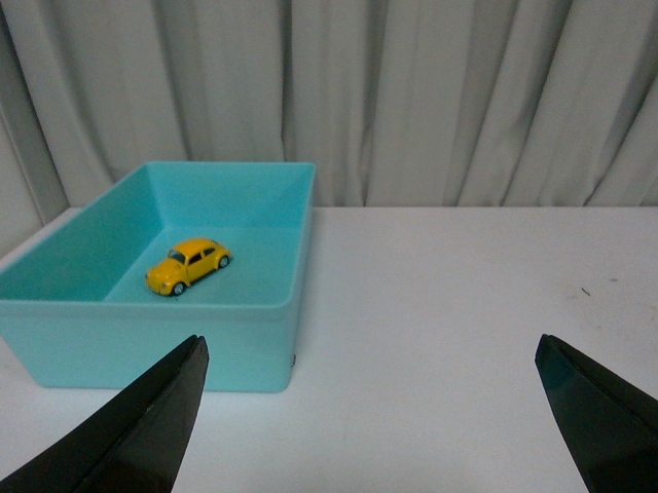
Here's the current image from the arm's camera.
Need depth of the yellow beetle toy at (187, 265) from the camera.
roughly 0.471 meters

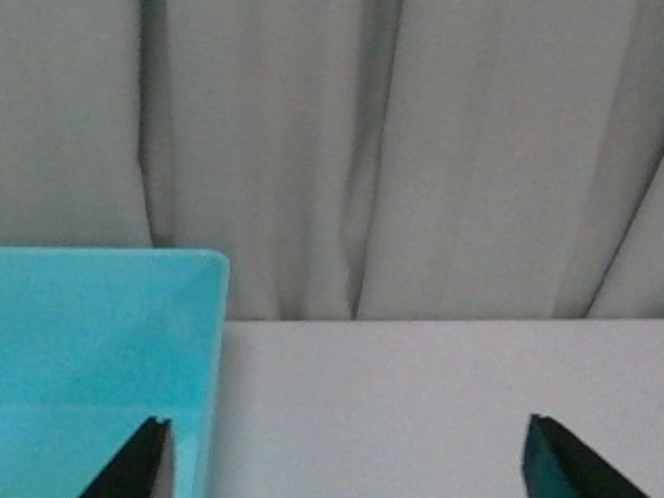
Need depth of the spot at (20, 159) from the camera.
roughly 0.453 meters

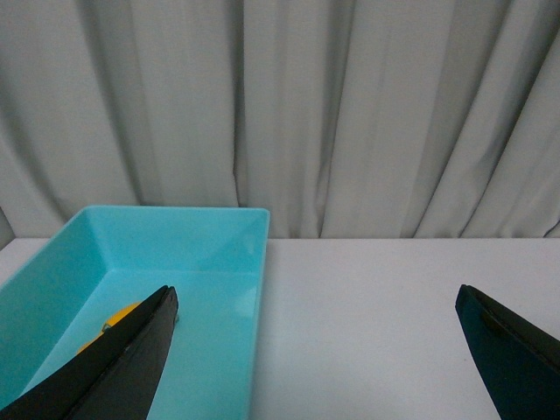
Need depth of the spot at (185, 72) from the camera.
roughly 0.391 meters

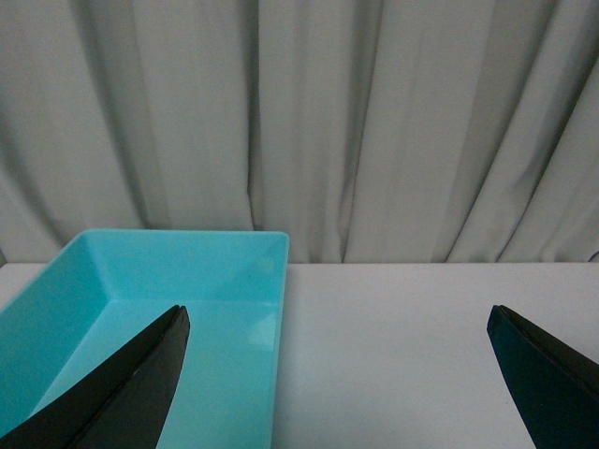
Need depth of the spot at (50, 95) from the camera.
roughly 0.396 meters

